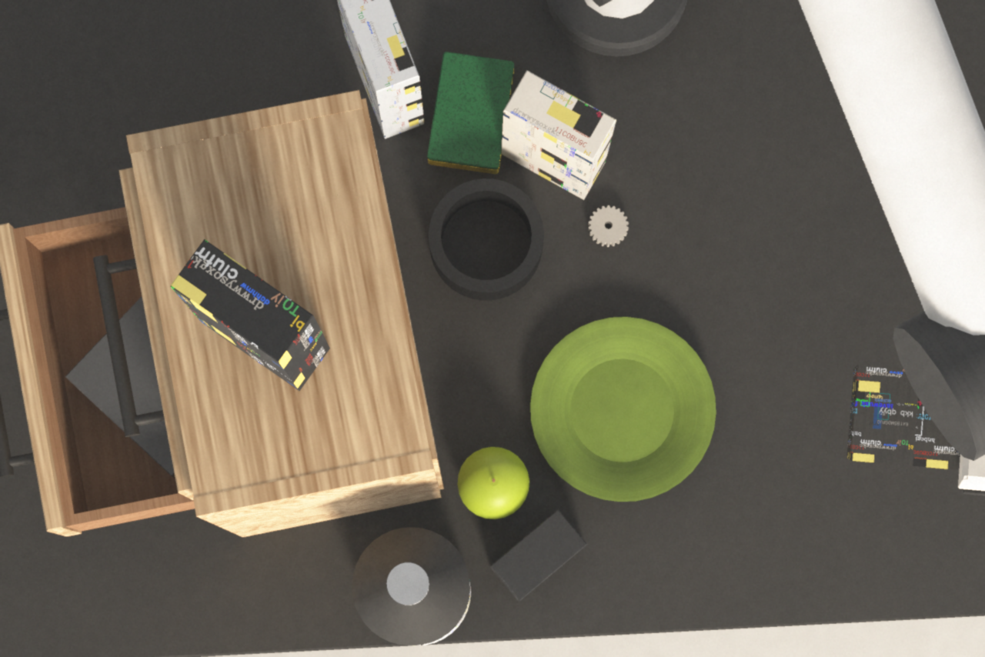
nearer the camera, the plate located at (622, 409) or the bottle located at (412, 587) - The bottle.
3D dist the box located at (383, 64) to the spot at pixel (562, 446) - 0.36 meters.
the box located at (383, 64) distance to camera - 1.91 meters.
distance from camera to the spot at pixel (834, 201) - 2.08 meters.
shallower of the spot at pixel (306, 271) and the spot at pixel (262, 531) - The spot at pixel (306, 271).
